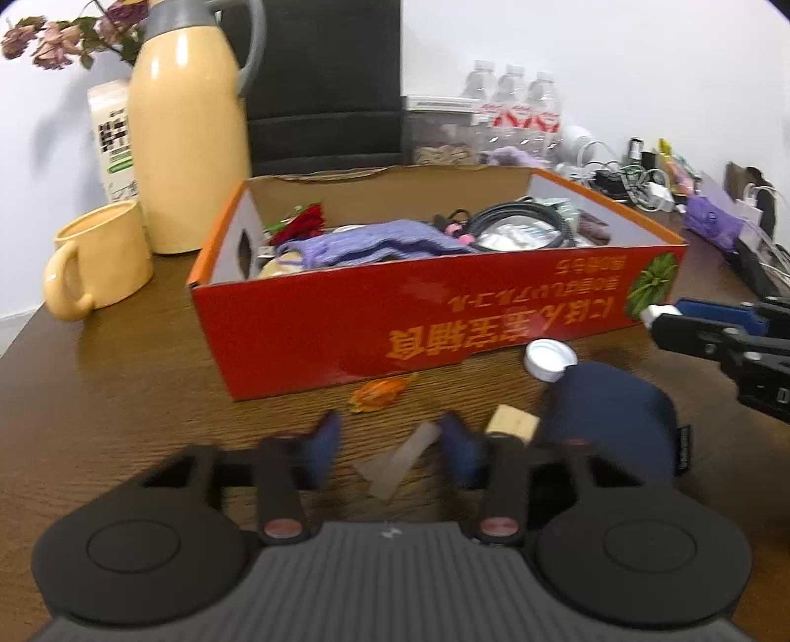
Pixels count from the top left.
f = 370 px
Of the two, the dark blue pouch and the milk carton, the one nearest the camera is the dark blue pouch.
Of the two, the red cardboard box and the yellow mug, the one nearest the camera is the red cardboard box.
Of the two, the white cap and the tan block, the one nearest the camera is the tan block.
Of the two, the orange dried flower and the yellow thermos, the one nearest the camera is the orange dried flower.
